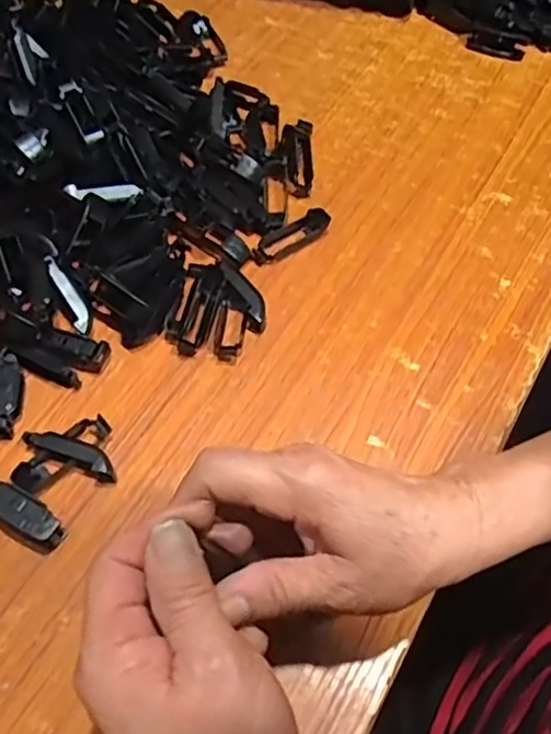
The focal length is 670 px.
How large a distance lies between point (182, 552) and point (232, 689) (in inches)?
2.07

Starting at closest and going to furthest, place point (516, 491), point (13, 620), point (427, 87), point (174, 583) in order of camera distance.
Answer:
point (174, 583)
point (516, 491)
point (13, 620)
point (427, 87)

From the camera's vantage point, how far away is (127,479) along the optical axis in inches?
14.73

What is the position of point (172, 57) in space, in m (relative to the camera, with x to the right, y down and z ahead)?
(-0.080, -0.243, 0.533)

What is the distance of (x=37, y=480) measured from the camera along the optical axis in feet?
1.22

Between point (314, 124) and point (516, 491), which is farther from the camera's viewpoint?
point (314, 124)

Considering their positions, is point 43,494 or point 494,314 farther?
point 494,314

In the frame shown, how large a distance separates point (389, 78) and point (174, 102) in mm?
178

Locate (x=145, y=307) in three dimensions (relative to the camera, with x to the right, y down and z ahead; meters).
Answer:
(-0.079, -0.036, 0.410)

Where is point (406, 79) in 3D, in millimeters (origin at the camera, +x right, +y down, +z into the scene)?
(106, -232, 542)

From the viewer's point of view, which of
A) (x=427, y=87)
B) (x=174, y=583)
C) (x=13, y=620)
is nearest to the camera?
(x=174, y=583)

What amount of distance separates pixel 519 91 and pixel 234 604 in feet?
1.49

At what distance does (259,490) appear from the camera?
27.4cm

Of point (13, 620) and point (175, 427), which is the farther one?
point (175, 427)

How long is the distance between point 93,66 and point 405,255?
0.27 meters

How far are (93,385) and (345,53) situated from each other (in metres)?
0.35

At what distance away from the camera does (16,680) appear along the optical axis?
1.055 feet

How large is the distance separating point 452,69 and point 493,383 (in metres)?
0.29

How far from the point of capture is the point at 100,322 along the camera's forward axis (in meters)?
0.43

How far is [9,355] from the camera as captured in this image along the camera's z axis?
1.322ft

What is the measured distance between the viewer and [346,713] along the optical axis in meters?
0.31

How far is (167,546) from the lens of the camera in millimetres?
255

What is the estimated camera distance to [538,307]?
425 millimetres
